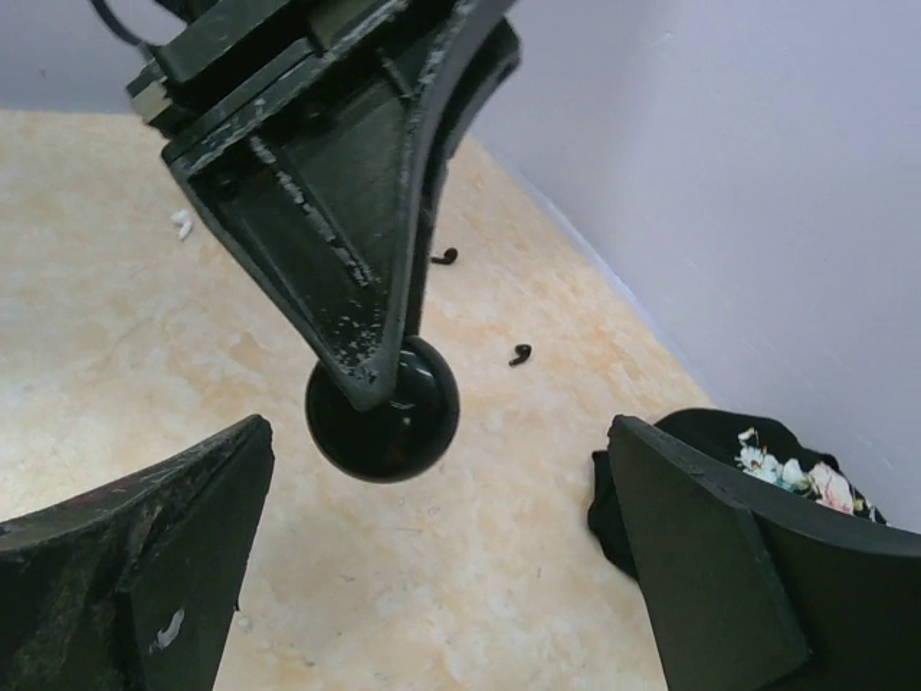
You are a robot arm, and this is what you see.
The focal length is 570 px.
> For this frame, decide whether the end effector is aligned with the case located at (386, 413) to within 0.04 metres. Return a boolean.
true
